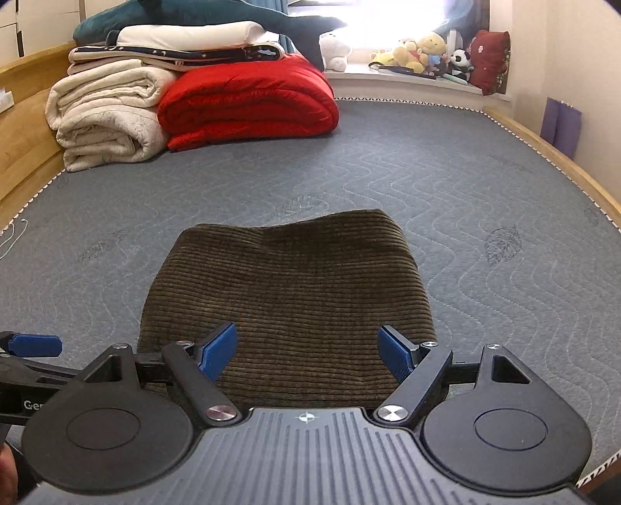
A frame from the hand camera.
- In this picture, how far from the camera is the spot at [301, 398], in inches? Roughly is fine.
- Roughly 9 inches.
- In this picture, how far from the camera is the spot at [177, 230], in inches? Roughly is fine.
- Roughly 19 inches.
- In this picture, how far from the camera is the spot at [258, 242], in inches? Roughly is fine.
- Roughly 14 inches.
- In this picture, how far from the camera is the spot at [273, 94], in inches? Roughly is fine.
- Roughly 27 inches.
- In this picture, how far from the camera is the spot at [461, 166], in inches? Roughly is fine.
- Roughly 26 inches.
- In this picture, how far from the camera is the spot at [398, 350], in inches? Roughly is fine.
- Roughly 4 inches.
